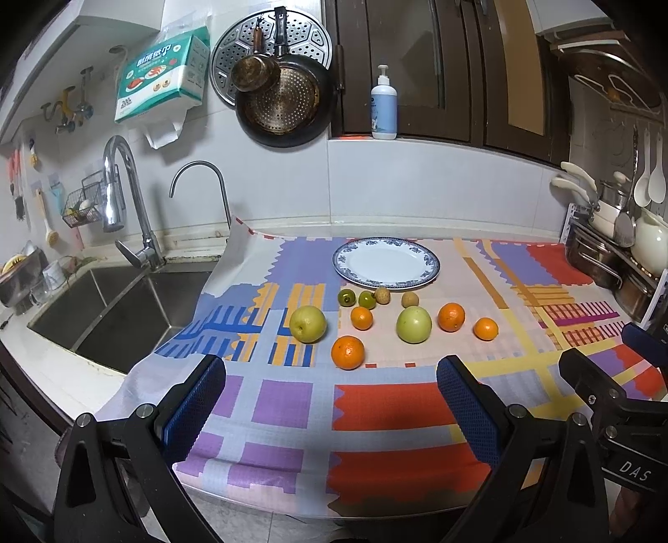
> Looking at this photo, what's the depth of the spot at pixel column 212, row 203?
~60.4 centimeters
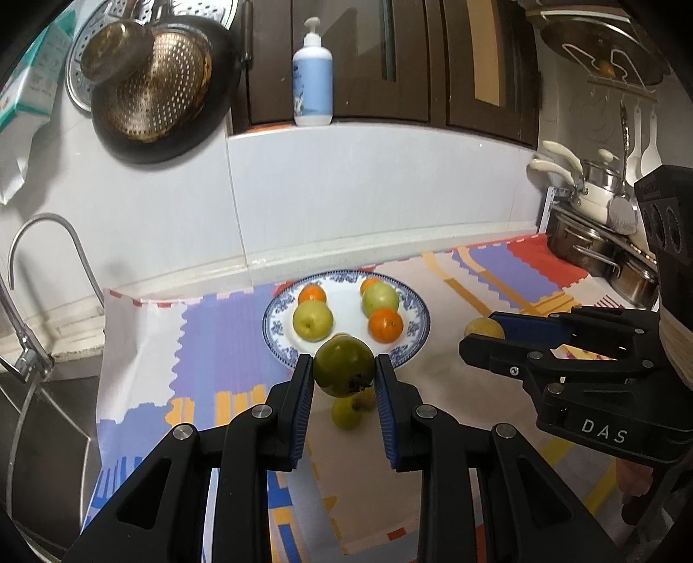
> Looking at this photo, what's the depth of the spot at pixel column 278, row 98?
~33.3 centimeters
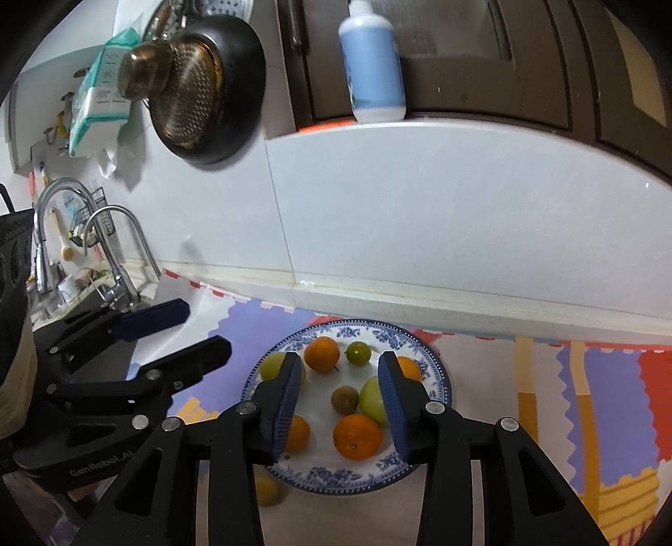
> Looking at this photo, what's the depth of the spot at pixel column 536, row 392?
~20.7 centimeters
